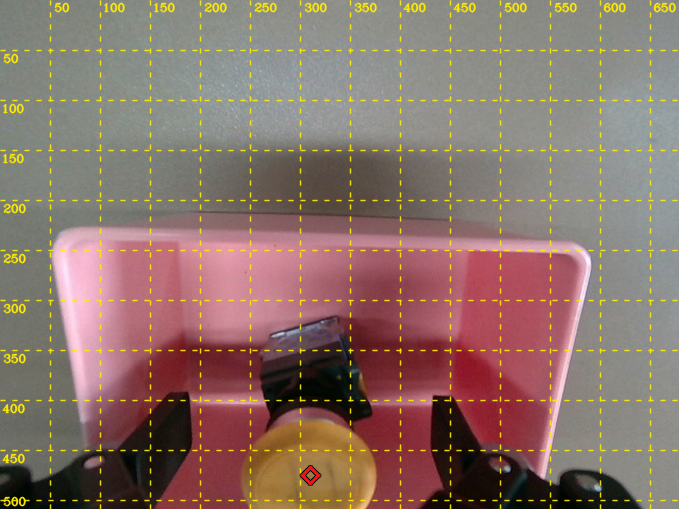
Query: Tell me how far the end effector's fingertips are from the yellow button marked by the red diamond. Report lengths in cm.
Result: 5.2 cm
